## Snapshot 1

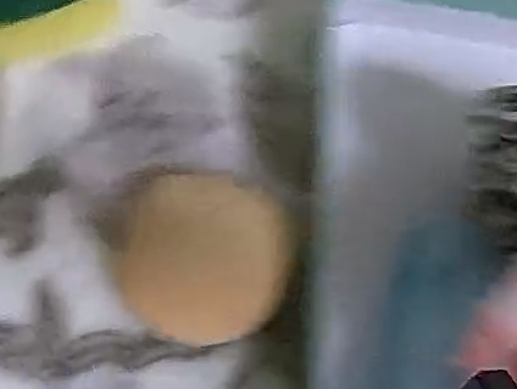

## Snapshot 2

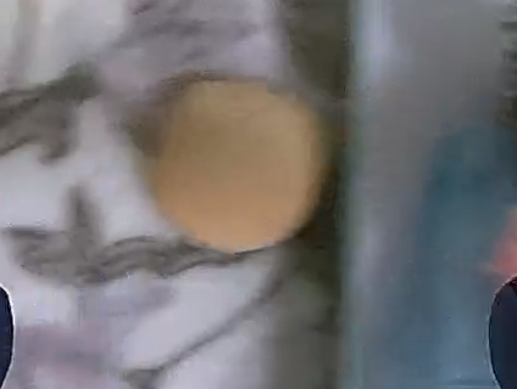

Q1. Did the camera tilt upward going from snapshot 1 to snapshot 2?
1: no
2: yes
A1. 1: no

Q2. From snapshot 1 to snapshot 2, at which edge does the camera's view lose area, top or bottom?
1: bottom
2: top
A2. 2: top

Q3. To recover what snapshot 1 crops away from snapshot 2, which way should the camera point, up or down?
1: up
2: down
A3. 2: down

